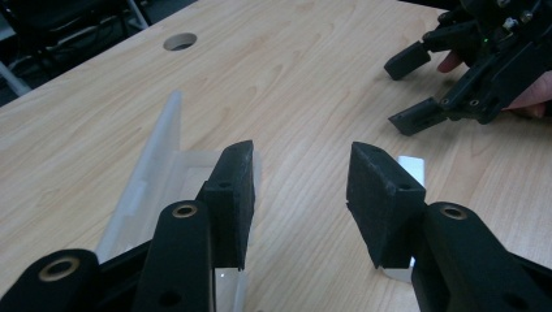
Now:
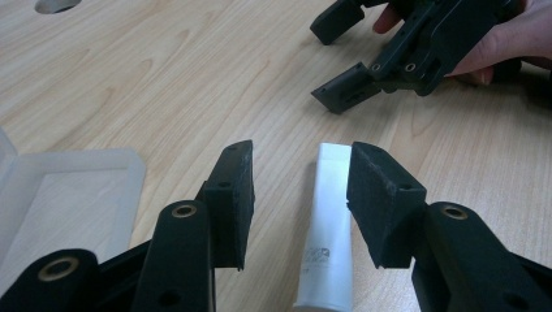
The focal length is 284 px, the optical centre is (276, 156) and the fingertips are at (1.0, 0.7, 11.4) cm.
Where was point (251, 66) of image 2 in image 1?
[335, 95]
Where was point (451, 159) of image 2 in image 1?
[506, 175]
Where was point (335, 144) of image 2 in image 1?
[409, 157]
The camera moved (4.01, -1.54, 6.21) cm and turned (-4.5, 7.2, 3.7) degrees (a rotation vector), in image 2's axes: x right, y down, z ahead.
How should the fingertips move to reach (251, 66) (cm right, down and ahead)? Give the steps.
In image 1: (335, 95)
Lens distortion: small
Without the rotation = (335, 95) rotated by (4.5, -7.2, -3.7) degrees = (295, 70)
Disparity in x = 295 − 251 = 44 px
Pixels from centre = 295 − 276 = 19 px
Depth = (focal length × move right − pixels from centre × move ahead) / disparity = (284 × 4.01 − 19 × 6.21) / 44 = (1138.84 − 117.99) / 44 = 1020.85 / 44 = 23.2 cm
Right of the camera = (x − centre x) × depth / focal length = (251 − 276) × 23.2 / 284 = -2.0 cm
Down from the camera = (y − centre y) × depth / focal length = (66 − 156) × 23.2 / 284 = -7.4 cm
From the fingertips = (right, down, depth) − fingertips = (-2.0, -7.4, 23.2) − (1.0, 0.7, 11.4) = (-3.0, -8.1, 11.8) cm
Between the fingers? no
